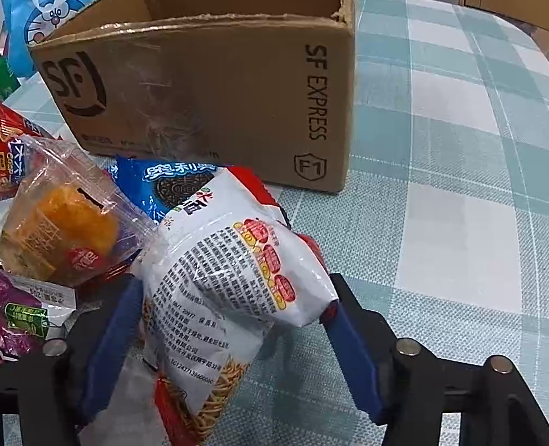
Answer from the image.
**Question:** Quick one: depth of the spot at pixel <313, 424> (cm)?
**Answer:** 12.7

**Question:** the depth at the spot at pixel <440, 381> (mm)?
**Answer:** 69

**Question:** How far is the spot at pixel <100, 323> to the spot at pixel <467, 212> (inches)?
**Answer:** 7.7

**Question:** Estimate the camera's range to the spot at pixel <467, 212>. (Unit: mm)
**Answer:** 184

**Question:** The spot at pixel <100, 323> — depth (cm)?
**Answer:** 8.3

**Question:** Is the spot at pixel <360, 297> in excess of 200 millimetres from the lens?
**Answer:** No.

